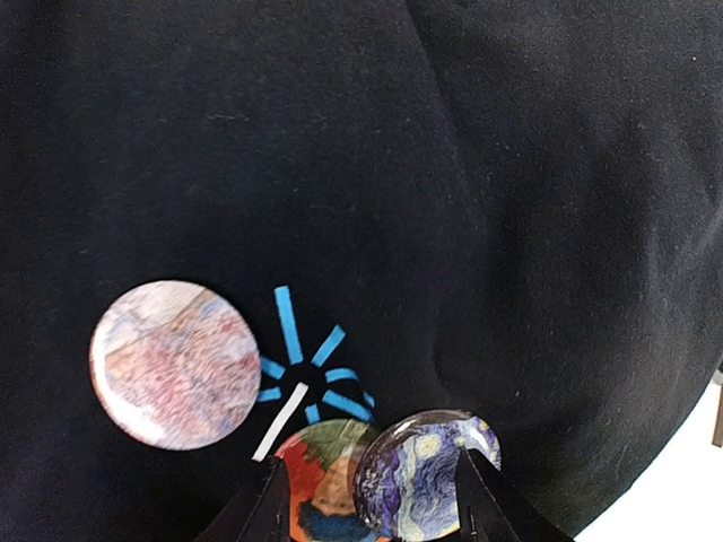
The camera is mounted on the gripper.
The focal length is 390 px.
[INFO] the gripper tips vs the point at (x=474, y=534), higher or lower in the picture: higher
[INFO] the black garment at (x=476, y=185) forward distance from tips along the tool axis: 45 mm
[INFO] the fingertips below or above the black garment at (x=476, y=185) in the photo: below
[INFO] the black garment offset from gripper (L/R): 32 mm to the right
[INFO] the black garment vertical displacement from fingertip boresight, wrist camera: 65 mm up
